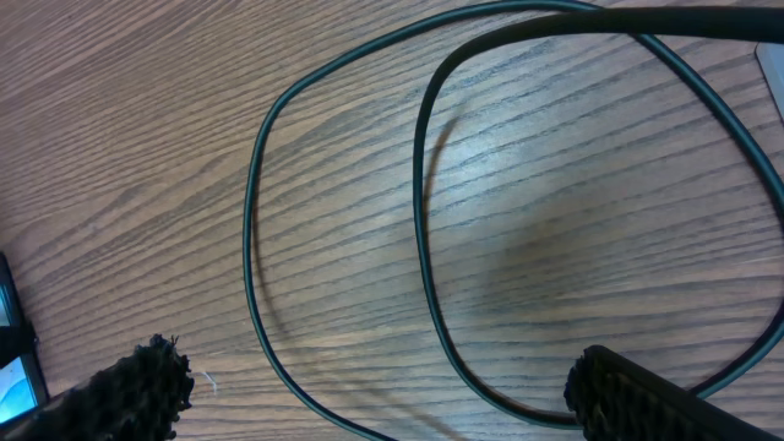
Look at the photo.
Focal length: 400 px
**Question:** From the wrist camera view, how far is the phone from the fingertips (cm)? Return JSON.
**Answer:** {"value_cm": 35}

